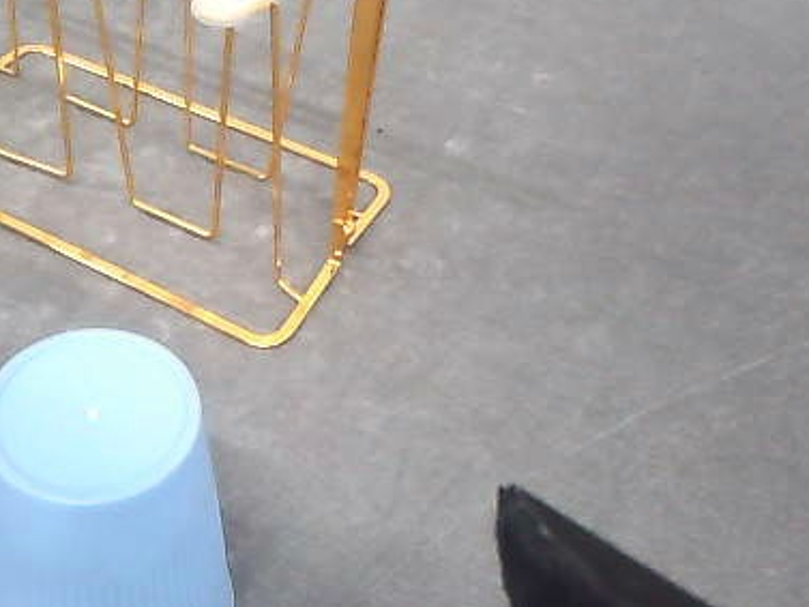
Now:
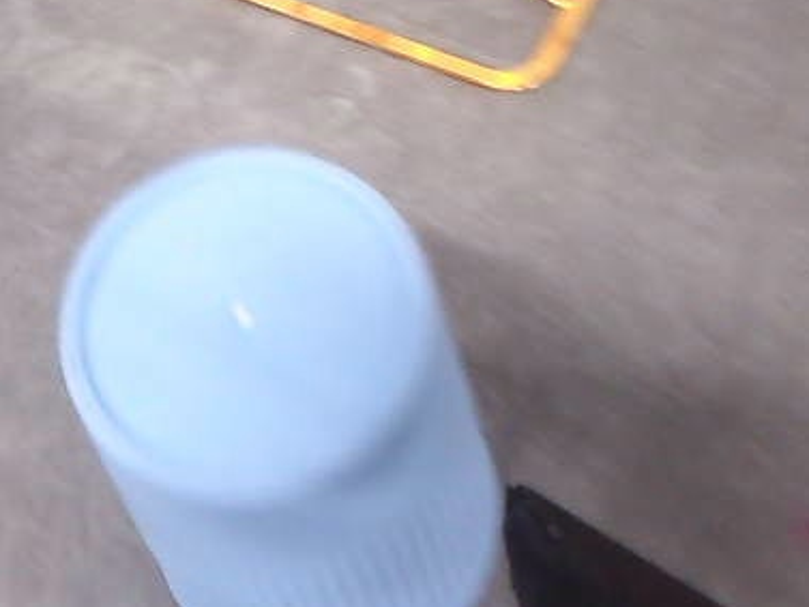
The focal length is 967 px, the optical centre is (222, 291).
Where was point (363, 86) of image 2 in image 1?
[163, 333]
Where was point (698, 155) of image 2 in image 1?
[374, 396]
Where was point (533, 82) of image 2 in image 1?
[276, 343]
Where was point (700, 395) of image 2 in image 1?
[369, 546]
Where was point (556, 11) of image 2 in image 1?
[294, 301]
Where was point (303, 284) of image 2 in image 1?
[127, 396]
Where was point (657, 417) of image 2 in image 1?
[342, 559]
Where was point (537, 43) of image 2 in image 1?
[280, 320]
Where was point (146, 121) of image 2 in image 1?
[1, 341]
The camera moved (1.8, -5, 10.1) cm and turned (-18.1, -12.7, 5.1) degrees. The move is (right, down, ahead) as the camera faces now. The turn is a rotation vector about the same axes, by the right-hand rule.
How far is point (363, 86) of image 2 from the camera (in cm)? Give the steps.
In image 1: (163, 333)
Lens distortion: small
Without the rotation = (163, 333) rotated by (18.1, 12.7, -5.1) degrees = (372, 14)
Parallax in y = 14 - 86 = -72 px
Pixels from centre = 14 - 291 = -277 px
Depth = (focal length * move down - pixels from centre * move ahead) / parallax = (967 * (-5) - (-277) * 10.1) / (-72) = (-4835 - (-2797.7)) / (-72) = -2037.3 / (-72) = 28.3 cm
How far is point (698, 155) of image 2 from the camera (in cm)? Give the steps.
In image 1: (374, 396)
Lens distortion: small
Without the rotation = (374, 396) rotated by (18.1, 12.7, -5.1) degrees = (608, 57)
Parallax in y = 57 - 155 = -98 px
Pixels from centre = 57 - 291 = -234 px
Depth = (focal length * move down - pixels from centre * move ahead) / parallax = (967 * (-5) - (-234) * 10.1) / (-98) = (-4835 - (-2363.4)) / (-98) = -2471.6 / (-98) = 25.2 cm
